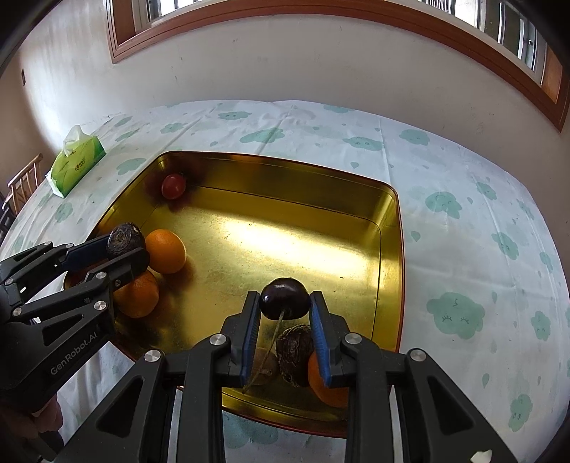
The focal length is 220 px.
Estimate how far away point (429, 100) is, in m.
0.358
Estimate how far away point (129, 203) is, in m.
0.174
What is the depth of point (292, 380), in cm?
10.3
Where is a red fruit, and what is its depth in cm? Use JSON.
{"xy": [173, 188], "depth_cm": 21.0}
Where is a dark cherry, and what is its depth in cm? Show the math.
Position in the image: (285, 295)
Edge pixels: (260, 299), (309, 298)
Size in pixels = √((309 − 260)² + (299 − 298)²) = 49 px
Real size ≈ 2.6 cm
Distance from the camera = focal length × real size / size in pixels = 220 × 2.6 / 49 = 11.7 cm
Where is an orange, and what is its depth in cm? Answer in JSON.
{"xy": [167, 249], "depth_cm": 15.1}
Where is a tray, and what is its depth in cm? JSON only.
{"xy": [252, 220], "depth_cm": 20.2}
